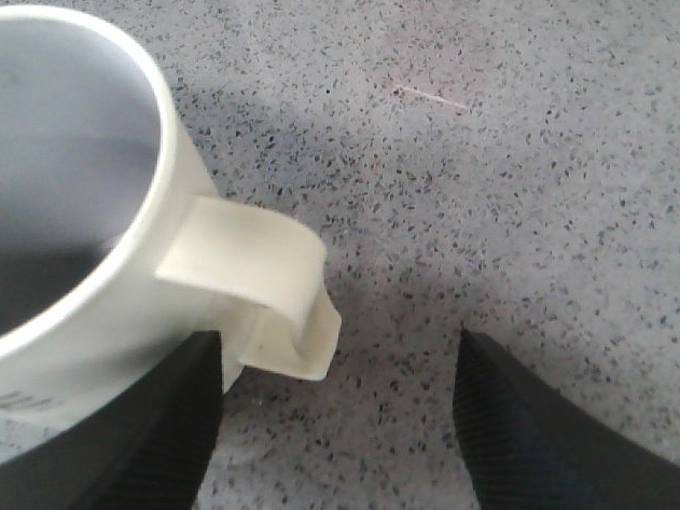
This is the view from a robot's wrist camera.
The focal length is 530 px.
the spot at <75, 200> depth estimate: 6.8 inches
the spot at <225, 126> depth estimate: 8.8 inches
the spot at <227, 45> depth estimate: 9.6 inches
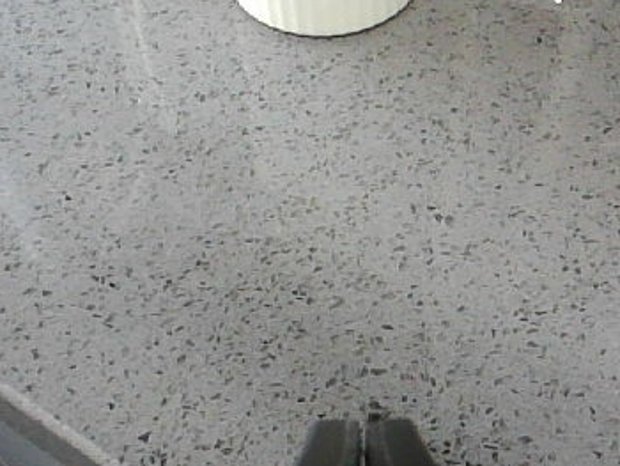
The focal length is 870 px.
the spot at <601, 165> depth estimate: 11.1 inches
the spot at <75, 199> depth estimate: 11.4 inches
the spot at <433, 139> depth estimate: 11.6 inches
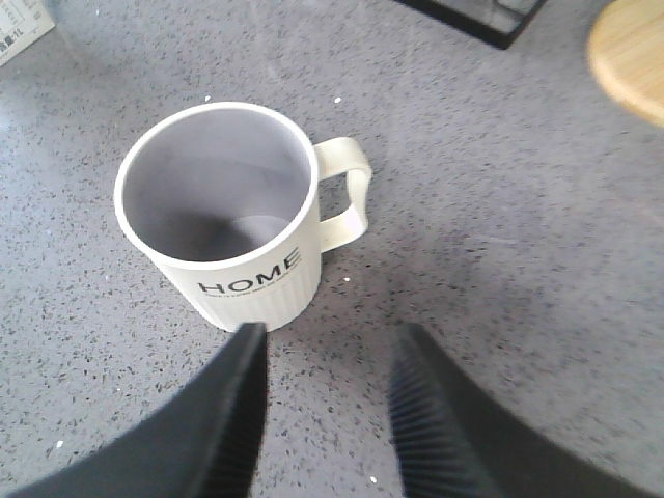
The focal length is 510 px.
the spot at <168, 208> depth estimate: 9.6 inches
the spot at <374, 80> depth estimate: 14.3 inches
the spot at <471, 413> depth estimate: 3.0 inches
